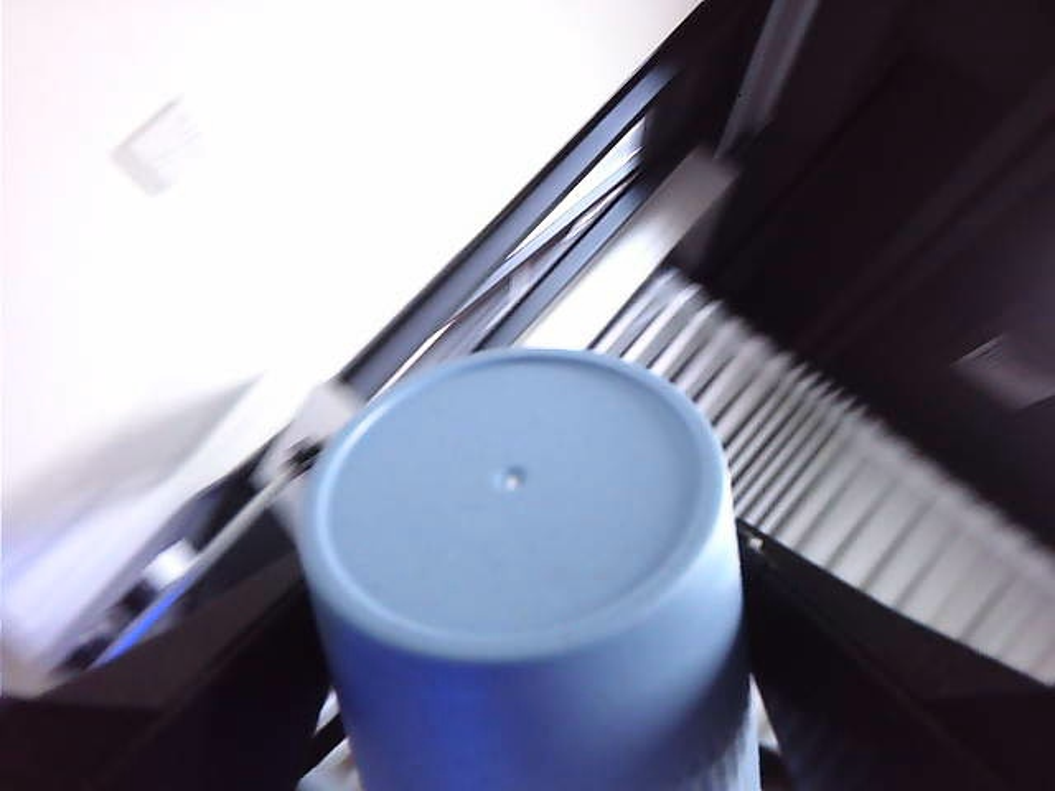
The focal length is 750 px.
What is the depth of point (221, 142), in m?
0.92
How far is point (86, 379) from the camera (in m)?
1.00
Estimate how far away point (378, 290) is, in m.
1.48
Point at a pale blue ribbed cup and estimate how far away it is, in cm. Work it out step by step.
Location: (518, 539)
Edge pixels: (314, 601), (737, 560)
Span in the image = √((737 − 314)² + (601 − 560)²) = 425 px
Physical span ≈ 5.3 cm
Depth = focal length × physical span ÷ span in the image = 750 × 5.3 ÷ 425 = 9.4 cm
